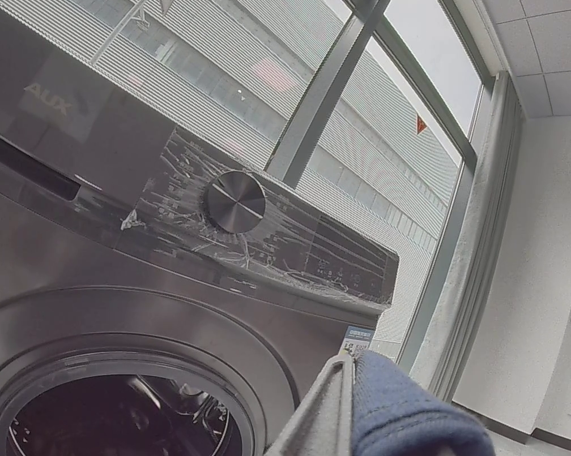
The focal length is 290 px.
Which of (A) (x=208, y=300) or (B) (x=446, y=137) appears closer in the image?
(A) (x=208, y=300)

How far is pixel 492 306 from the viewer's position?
199.6cm

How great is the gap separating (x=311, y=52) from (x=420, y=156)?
95.8 centimetres

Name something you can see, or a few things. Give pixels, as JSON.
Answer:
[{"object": "cloth", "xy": [420, 425]}]

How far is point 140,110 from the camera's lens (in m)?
0.234

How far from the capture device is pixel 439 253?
1.913 metres

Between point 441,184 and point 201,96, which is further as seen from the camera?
point 441,184

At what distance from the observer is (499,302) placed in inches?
77.39

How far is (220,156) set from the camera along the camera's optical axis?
27.7 centimetres

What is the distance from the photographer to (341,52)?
112.5 cm

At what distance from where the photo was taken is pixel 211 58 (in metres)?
0.970

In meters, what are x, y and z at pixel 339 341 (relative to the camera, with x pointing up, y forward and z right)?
(-0.158, 0.391, 0.069)

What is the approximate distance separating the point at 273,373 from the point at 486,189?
2.059m

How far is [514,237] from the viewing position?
201.9 centimetres

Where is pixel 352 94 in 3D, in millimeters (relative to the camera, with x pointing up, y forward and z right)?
(633, 1282, 301)

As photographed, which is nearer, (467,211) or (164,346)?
(164,346)

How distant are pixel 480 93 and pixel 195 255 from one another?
109.65 inches

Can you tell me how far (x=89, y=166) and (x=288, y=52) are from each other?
1.153 m
